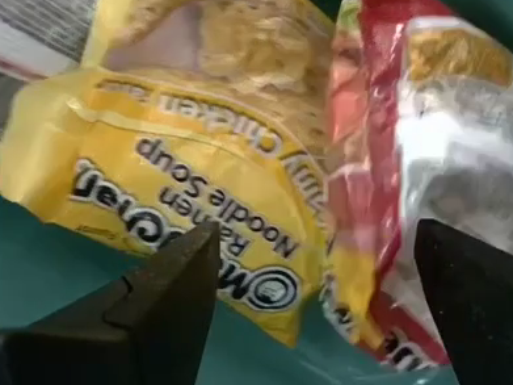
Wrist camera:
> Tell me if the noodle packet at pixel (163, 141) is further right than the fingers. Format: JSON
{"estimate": false}
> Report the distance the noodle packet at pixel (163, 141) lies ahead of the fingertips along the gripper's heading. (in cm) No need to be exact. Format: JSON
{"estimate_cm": 4}
